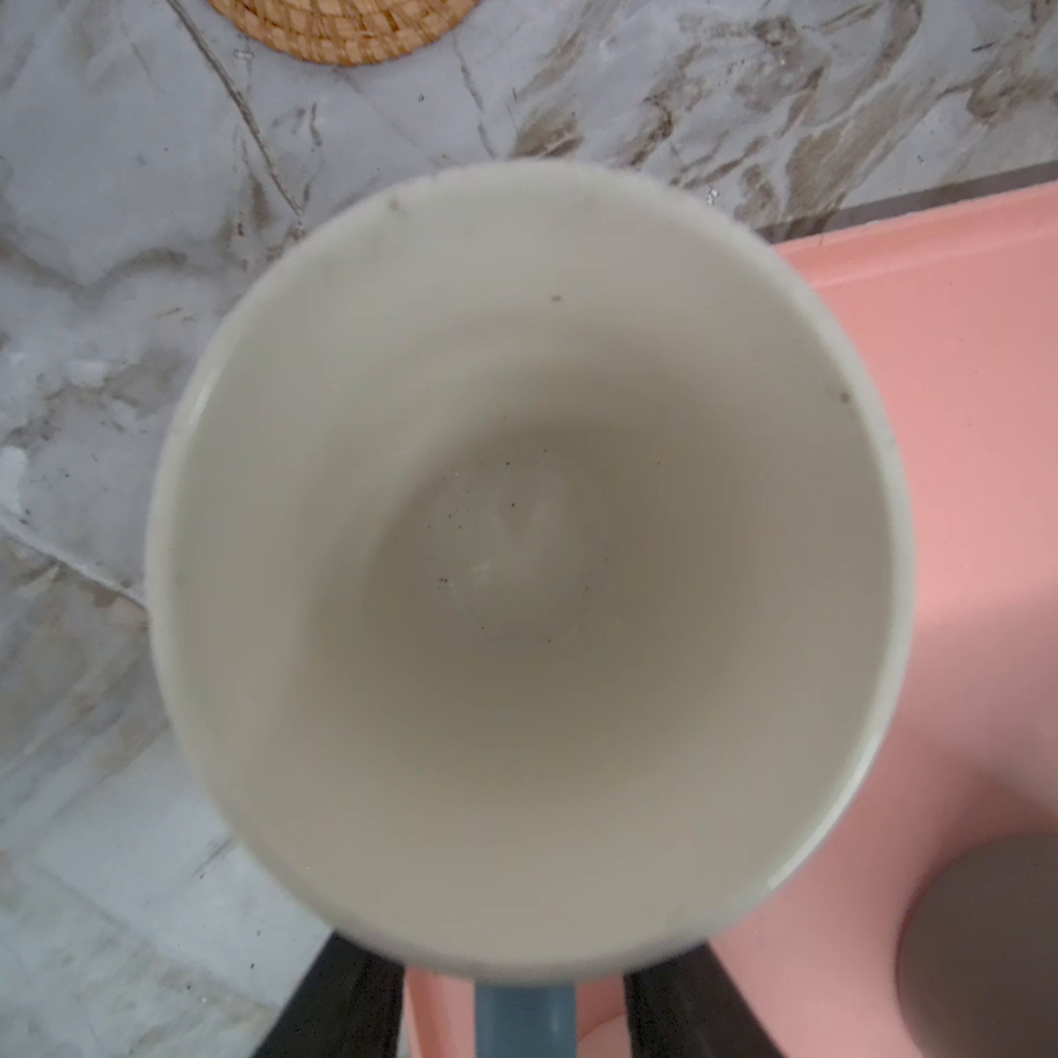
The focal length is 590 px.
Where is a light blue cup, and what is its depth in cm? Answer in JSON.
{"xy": [531, 553], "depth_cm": 15.5}
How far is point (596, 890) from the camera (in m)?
0.07
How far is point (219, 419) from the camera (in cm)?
6.4
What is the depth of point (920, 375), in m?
0.16
